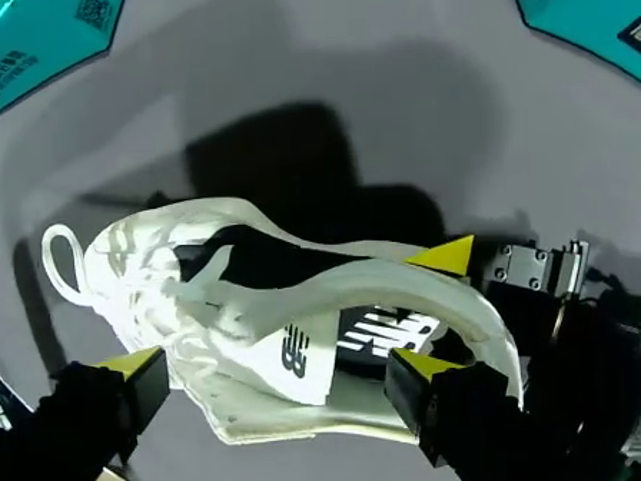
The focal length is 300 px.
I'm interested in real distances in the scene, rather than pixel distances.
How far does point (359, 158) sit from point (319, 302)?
11.7 cm

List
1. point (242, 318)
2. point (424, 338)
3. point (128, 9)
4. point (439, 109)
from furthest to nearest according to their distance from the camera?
point (128, 9) > point (439, 109) > point (424, 338) > point (242, 318)

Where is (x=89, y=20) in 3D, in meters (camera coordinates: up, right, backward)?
(0.223, -0.221, -0.172)

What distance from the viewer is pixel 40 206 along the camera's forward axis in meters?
0.25

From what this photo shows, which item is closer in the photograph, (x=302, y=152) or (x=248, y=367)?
(x=248, y=367)

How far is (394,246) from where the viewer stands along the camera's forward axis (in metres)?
0.19

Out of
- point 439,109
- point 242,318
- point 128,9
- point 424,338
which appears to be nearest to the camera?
point 242,318

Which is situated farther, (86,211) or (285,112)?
(86,211)

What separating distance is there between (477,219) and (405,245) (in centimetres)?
5.4

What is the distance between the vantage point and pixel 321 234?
8.00 inches

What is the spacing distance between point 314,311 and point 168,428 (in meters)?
0.28

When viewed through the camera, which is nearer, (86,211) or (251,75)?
(251,75)

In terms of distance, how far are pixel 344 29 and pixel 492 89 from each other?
0.379 ft

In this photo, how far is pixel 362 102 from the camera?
18.8 centimetres

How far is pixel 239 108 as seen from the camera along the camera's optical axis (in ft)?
0.66

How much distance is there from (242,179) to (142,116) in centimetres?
11.9

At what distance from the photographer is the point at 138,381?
7.0cm

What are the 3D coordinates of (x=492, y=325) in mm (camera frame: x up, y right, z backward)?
(-33, 70, -105)

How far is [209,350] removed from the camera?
0.13 metres

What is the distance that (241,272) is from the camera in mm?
143

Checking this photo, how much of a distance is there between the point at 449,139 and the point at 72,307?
40.8 centimetres

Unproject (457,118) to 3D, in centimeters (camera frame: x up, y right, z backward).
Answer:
(8.2, 9.4, -17.9)

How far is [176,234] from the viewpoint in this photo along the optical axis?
0.16 m
